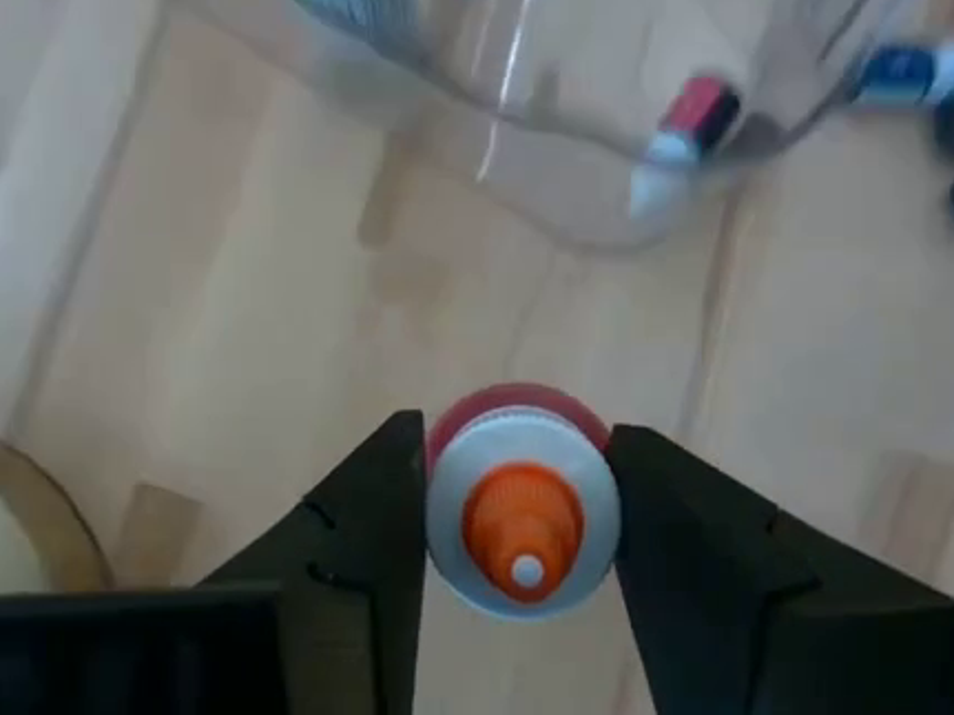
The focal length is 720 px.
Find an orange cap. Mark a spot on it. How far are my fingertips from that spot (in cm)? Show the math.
Where the fingertips would meet: at (526, 449), depth ~ 11.0 cm
Orange cap: at (525, 508), depth ~ 8.8 cm
Ahead = object depth - fingertip depth = 8.8 - 11.0 = -2.2 cm
Right of the fingertips ~ -0.2 cm
Down from the fingertips ~ 0.3 cm
Total distance = sqrt(ahead**2 + right**2 + down**2) = sqrt((-2.2)**2 + (-0.2)**2 + 0.3**2) = 2.2 cm
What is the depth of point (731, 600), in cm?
6.8
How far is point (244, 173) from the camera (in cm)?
24.6
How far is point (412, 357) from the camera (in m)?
0.233
